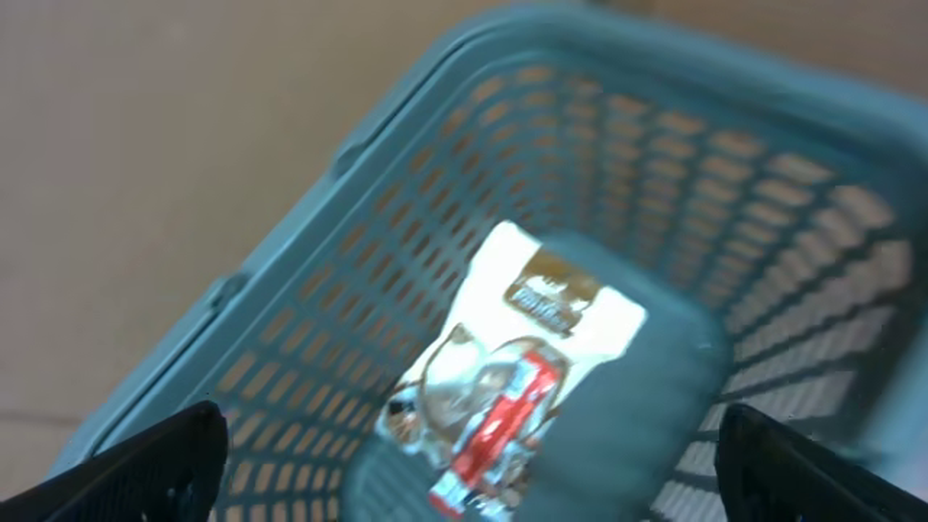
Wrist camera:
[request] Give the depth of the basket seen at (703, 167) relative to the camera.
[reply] 297 millimeters
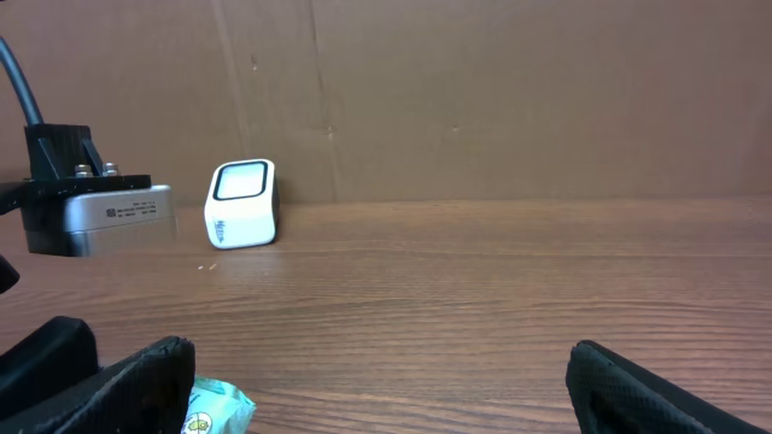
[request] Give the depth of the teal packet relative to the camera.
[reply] 177 millimeters
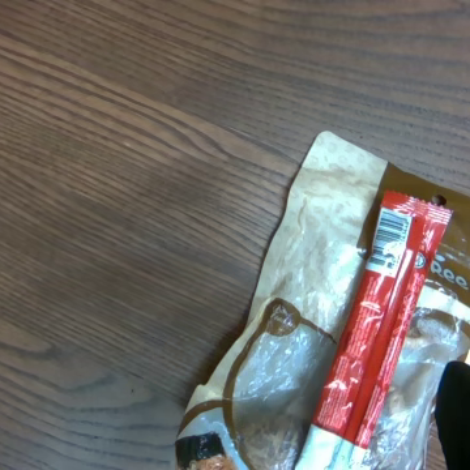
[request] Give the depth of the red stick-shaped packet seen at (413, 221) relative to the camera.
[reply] 212 millimeters
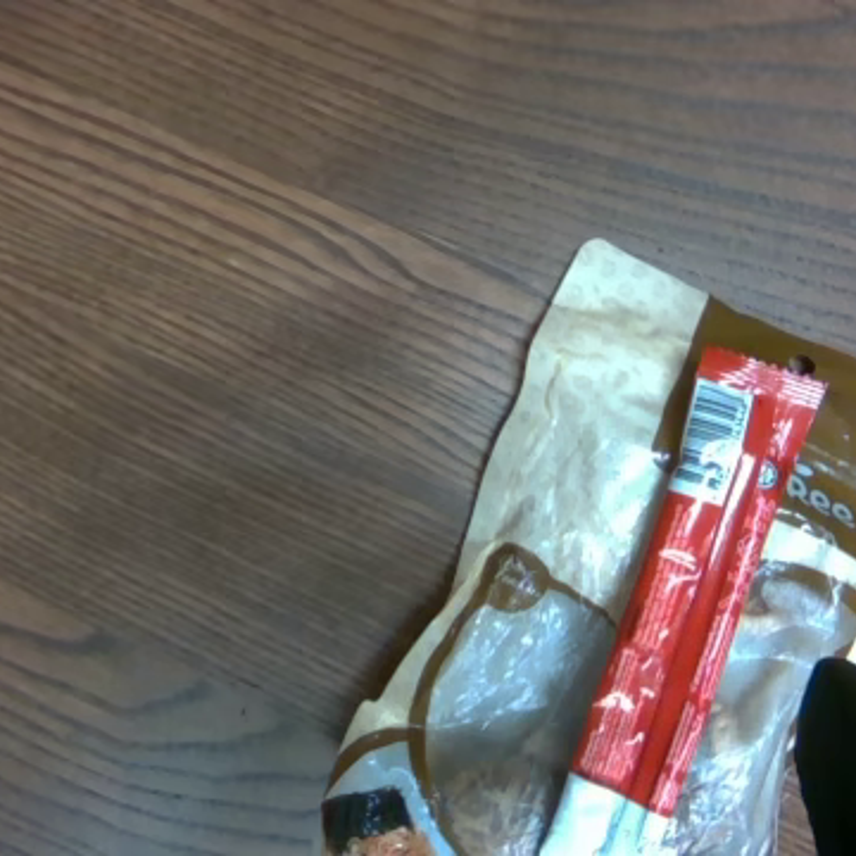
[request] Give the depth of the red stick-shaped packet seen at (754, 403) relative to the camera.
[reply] 212 millimeters
